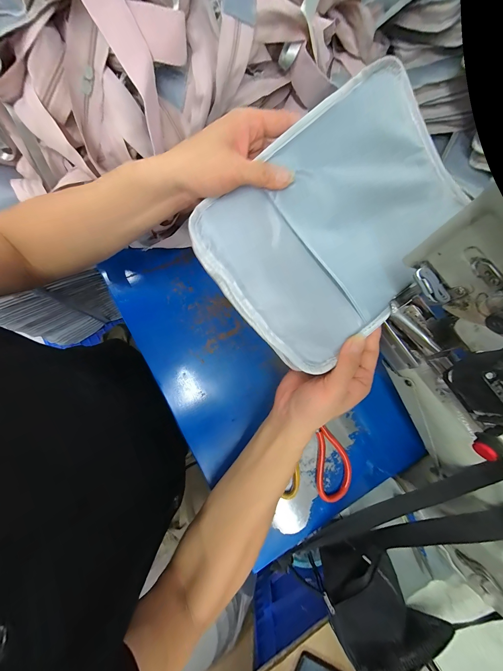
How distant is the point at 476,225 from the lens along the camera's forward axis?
0.15m

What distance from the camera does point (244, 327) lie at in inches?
16.54

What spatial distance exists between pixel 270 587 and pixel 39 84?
4.196 ft

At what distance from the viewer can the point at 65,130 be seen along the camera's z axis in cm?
29.3

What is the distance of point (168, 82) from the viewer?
0.967 feet

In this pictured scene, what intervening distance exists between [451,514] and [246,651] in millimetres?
836

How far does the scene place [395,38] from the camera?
470 mm

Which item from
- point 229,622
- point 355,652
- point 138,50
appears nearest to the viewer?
point 138,50

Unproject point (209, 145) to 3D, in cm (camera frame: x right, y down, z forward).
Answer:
(-3.8, -17.4, 22.6)

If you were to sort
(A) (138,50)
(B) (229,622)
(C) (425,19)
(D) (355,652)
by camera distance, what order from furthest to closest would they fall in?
1. (B) (229,622)
2. (C) (425,19)
3. (D) (355,652)
4. (A) (138,50)

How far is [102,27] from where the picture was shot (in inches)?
9.01

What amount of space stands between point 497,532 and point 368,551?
0.15 meters

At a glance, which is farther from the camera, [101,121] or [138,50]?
[101,121]

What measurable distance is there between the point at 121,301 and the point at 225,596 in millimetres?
423

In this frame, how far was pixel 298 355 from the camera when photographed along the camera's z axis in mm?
269

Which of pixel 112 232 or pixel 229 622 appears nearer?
pixel 112 232

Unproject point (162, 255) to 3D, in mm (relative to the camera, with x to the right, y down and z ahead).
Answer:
(-160, -144, 446)

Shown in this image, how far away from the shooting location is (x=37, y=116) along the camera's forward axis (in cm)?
27.1

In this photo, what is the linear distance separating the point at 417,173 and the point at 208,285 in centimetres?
31.9

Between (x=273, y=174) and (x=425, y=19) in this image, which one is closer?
(x=273, y=174)

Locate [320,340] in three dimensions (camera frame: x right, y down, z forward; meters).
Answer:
(0.074, 0.005, 0.268)

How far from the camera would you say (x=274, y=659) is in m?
0.59

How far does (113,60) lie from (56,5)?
55 mm
